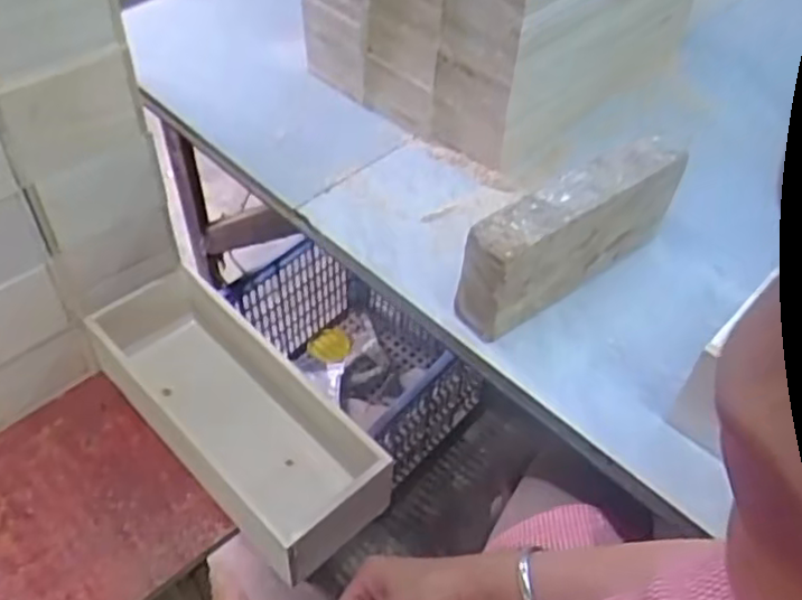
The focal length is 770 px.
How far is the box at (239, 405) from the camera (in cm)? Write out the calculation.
Endpoints: (138, 290), (352, 537)
Physical span ≈ 33.4 cm
Span in pixels = √((352 − 138)² + (537 − 290)²) = 327 px
Depth = focal length × physical span / span in pixels = 770 × 33.4 / 327 = 78.6 cm
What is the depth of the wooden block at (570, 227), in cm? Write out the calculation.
Endpoints: (454, 301), (688, 154)
Physical span ≈ 22.3 cm
Span in pixels = √((688 − 454)² + (301 − 154)²) = 276 px
Depth = focal length × physical span / span in pixels = 770 × 22.3 / 276 = 62.2 cm
